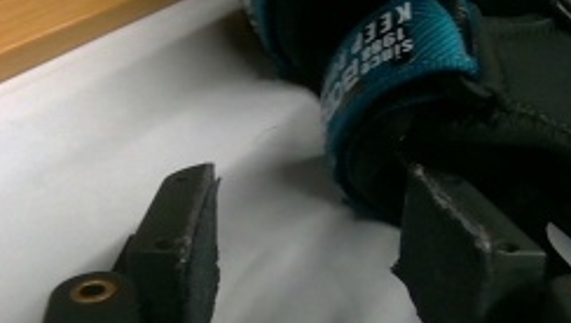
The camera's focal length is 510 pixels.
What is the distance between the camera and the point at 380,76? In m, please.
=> 0.095 m.
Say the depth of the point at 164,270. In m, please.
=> 0.069 m or so.
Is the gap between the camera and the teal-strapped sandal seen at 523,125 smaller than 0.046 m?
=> No.
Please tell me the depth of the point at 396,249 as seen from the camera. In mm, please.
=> I'd estimate 140 mm.
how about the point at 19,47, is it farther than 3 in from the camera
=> Yes.
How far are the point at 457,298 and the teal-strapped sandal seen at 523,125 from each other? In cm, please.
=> The distance is about 3.6 cm.
